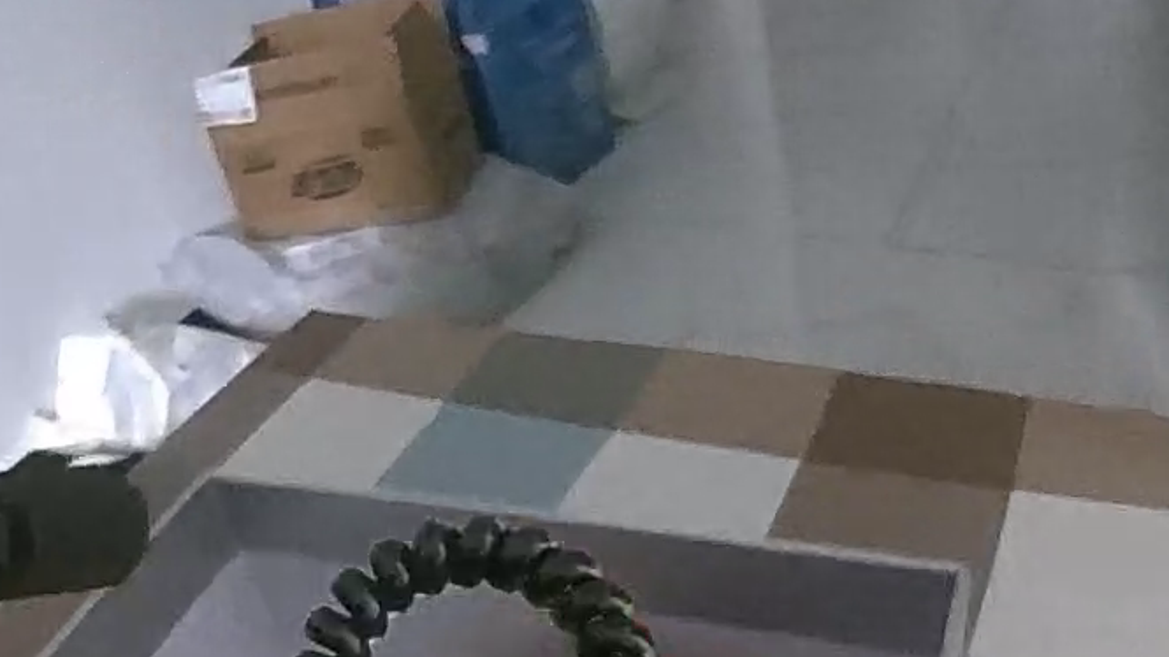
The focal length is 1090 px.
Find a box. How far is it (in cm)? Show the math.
Pixel: (340, 120)
Opposite edges: (213, 145), (463, 94)
Size in the image = √((463 - 213)² + (145 - 94)²) = 255 px
True size ≈ 29.4 cm
Depth = focal length × true size / size in the image = 1090 × 29.4 / 255 = 125.7 cm
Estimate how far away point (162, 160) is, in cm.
122.8
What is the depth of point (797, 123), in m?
1.492
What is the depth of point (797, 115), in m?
1.514
